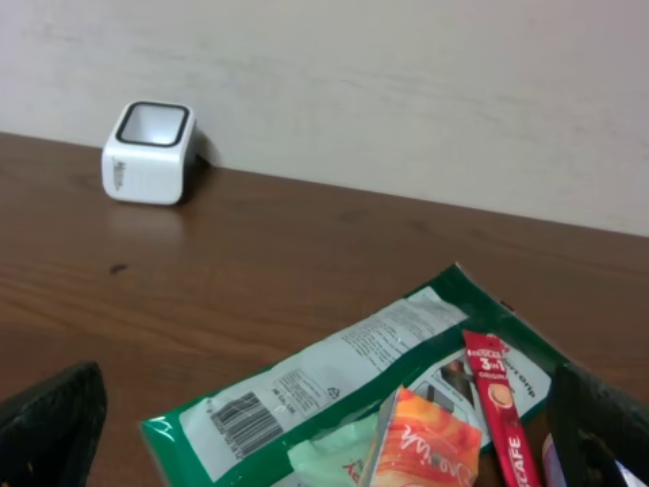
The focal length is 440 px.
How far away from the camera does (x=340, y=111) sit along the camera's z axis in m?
0.573

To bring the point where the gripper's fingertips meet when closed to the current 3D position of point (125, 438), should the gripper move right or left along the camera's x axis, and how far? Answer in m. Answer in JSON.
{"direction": "left", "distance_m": 0.118}

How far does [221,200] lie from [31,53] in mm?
334

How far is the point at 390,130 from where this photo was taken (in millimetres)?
579

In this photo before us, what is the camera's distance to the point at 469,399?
0.932 ft

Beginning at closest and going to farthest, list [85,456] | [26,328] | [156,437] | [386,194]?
[85,456], [156,437], [26,328], [386,194]

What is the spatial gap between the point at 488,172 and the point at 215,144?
0.377 m

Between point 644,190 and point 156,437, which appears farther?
point 644,190

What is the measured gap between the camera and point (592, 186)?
23.13 inches

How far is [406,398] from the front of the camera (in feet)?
0.742

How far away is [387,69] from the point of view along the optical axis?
54.3cm

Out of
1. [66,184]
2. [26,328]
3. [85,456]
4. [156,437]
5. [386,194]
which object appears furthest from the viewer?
[386,194]

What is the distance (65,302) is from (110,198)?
18.6cm

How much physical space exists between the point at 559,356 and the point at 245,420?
0.827 feet

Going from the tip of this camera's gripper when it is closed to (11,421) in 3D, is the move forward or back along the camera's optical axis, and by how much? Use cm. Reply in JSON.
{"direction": "back", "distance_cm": 2.7}

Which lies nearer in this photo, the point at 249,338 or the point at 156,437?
the point at 156,437

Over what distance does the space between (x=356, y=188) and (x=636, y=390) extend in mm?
391

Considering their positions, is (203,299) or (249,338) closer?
(249,338)

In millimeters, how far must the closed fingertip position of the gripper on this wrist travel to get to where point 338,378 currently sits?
209

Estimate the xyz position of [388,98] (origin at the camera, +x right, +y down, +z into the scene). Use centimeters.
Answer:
(8.2, -18.5, 55.9)

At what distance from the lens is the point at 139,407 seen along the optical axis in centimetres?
27.7

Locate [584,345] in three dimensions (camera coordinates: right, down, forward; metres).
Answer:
(0.231, 0.091, 0.388)

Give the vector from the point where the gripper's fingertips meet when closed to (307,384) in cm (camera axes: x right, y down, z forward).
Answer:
(-1.0, 5.8, 19.3)

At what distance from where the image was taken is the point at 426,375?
0.300m

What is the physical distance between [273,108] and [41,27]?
0.316 meters

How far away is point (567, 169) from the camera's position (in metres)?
0.580

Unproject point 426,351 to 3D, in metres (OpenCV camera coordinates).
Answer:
(0.074, 0.078, 0.320)
